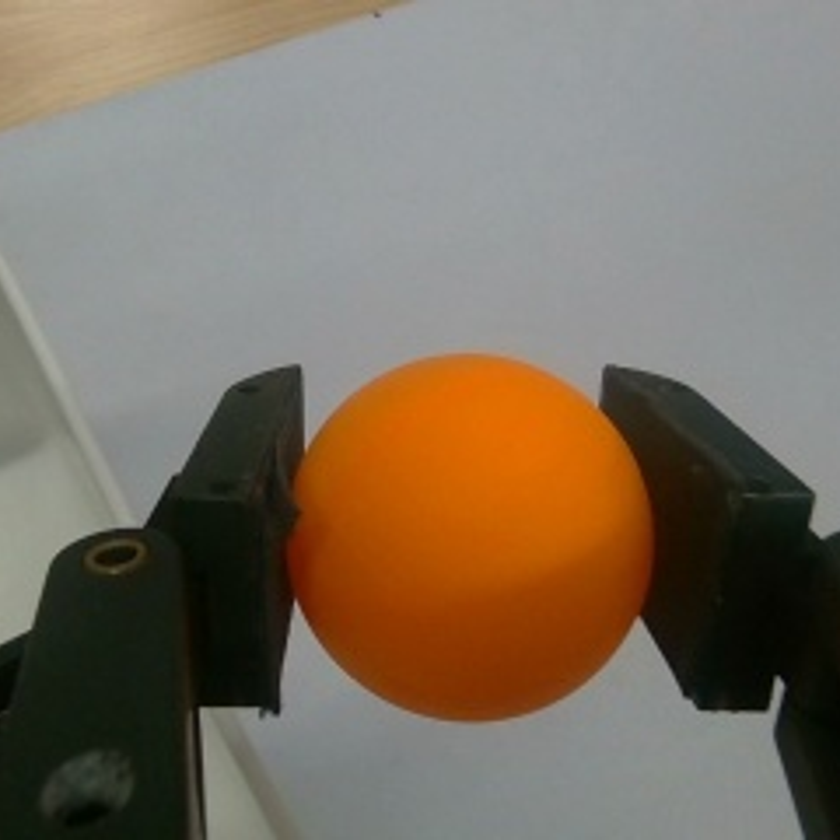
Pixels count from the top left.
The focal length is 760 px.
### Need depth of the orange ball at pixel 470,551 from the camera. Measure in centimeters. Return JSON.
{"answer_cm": 8.0}

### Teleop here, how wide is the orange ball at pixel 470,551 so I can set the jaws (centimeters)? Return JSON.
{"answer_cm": 4.1}

